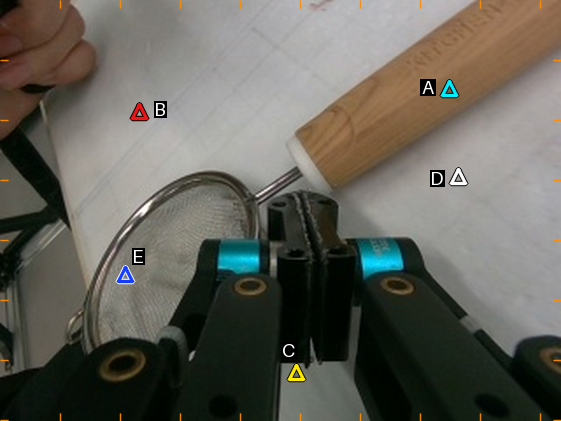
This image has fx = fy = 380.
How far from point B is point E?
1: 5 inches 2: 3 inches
2: 3 inches
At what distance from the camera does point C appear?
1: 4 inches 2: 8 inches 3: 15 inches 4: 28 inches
1: 4 inches
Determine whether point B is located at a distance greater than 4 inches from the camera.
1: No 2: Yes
2: Yes
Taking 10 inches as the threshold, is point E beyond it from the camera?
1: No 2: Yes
1: No
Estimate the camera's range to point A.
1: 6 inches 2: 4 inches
2: 4 inches
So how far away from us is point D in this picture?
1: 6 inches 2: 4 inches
2: 4 inches
